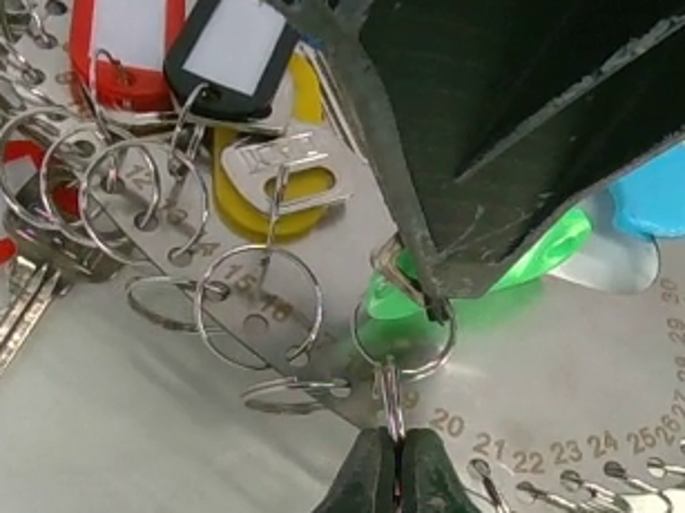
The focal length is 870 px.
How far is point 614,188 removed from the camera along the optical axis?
201 mm

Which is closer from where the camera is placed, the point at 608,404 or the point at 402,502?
the point at 402,502

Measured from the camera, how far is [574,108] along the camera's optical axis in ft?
0.39

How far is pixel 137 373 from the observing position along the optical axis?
175 mm

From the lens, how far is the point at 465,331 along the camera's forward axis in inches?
7.00

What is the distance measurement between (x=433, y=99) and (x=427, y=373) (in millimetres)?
77

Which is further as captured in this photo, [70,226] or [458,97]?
[70,226]

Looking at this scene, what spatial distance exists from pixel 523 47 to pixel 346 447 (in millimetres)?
98

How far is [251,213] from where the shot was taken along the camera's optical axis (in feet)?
0.57

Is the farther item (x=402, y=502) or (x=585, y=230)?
(x=585, y=230)

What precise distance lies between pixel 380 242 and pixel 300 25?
10.1 cm

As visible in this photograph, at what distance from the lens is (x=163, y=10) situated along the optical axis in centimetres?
19.0

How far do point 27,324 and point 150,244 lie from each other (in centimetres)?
2.9

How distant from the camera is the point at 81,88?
18.1 centimetres

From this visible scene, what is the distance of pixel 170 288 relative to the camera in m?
0.18

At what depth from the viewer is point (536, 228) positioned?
0.14m

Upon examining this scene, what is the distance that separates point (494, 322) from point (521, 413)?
20 mm

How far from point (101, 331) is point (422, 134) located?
92 mm

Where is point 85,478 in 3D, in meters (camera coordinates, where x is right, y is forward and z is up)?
(-0.049, 0.166, -0.042)

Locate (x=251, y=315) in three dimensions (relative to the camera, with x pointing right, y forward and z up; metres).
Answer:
(-0.018, 0.171, -0.012)

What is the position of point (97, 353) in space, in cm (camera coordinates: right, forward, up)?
(-4.8, 17.5, -1.9)
